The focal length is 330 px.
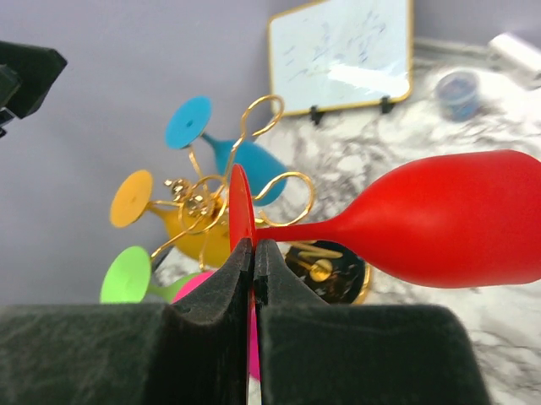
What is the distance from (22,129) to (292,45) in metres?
0.524

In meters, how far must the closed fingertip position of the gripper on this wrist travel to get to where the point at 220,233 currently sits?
0.316

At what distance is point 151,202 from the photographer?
0.383 meters

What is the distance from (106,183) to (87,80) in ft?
0.658

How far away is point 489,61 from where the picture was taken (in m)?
0.560

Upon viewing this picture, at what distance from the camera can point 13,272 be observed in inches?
25.24

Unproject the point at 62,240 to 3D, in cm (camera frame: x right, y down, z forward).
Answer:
(-42.6, 7.5, 67.2)

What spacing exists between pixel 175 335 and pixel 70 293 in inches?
33.31

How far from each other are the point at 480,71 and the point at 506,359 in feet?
1.483

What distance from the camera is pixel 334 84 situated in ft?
2.147

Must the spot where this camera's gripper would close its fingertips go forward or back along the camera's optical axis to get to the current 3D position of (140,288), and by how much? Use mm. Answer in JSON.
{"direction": "forward", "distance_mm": 162}

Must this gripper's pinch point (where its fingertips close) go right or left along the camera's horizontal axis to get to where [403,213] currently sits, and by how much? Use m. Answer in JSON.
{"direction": "right", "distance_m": 0.073}

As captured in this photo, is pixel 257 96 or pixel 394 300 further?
pixel 257 96

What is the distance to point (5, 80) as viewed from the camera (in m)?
0.198

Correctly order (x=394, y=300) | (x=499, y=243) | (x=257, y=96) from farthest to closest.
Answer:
(x=257, y=96) > (x=394, y=300) > (x=499, y=243)

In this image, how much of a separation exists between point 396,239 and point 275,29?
67.4 centimetres

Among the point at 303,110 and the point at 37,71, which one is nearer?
the point at 37,71

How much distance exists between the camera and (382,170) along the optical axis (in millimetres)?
577

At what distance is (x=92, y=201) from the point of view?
0.671 meters

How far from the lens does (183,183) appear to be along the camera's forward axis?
1.019 feet

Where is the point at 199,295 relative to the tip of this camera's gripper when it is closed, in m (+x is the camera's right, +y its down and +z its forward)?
(-0.012, 0.005, -0.064)

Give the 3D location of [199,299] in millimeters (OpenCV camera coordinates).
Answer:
(-18, 23, 82)

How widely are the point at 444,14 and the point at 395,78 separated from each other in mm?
135

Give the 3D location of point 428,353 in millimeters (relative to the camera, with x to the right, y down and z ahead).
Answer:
(15, 14, 31)

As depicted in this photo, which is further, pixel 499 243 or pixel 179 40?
pixel 179 40

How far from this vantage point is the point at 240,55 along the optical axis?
2.357 ft

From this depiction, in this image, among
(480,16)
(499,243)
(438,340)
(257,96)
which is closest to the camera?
(438,340)
